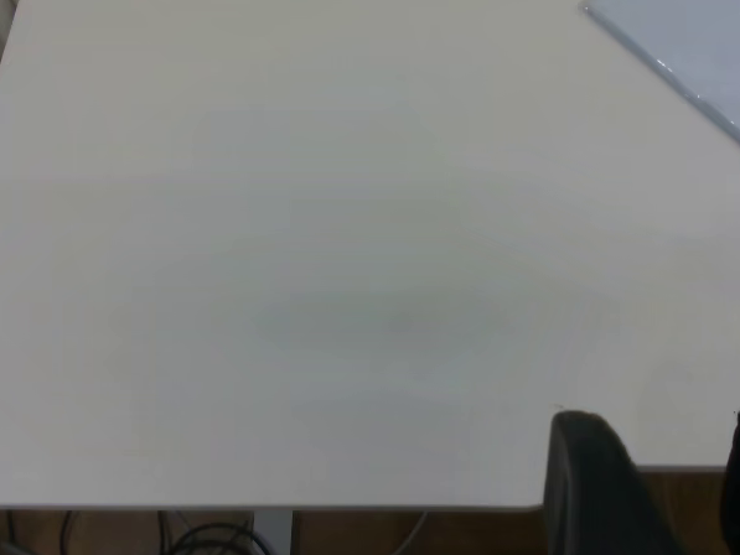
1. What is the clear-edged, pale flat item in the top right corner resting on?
The white tabletop
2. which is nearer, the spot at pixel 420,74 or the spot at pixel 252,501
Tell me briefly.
The spot at pixel 252,501.
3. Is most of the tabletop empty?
Yes, mostly empty
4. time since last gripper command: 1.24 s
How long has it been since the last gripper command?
It has been 1.24 s since the last gripper command.
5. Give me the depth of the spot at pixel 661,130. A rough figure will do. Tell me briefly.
Estimated at 57 centimetres.
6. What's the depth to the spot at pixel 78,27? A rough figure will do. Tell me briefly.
Roughly 65 centimetres from the viewpoint.
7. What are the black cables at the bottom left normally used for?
They are normally used to carry power or data between devices.
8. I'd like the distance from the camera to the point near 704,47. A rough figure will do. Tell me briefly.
Roughly 60 centimetres.
